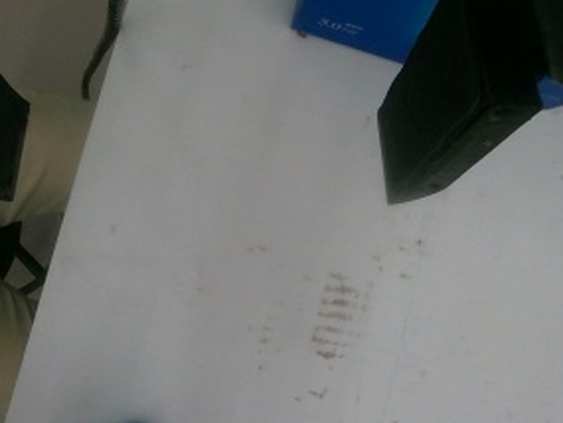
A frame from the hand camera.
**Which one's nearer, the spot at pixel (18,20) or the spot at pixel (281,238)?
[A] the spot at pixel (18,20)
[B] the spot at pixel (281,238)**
B

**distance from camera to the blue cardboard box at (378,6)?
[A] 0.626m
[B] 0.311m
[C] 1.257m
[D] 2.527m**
B

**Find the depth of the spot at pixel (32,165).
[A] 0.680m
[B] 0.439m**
B

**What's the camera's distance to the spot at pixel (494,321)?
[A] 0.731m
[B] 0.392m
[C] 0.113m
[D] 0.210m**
B

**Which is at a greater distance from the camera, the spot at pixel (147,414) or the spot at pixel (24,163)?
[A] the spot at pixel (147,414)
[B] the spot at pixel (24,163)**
B

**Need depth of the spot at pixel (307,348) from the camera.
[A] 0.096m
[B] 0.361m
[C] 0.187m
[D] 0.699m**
B

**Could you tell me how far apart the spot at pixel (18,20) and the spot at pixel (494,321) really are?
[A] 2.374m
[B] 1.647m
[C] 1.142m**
C

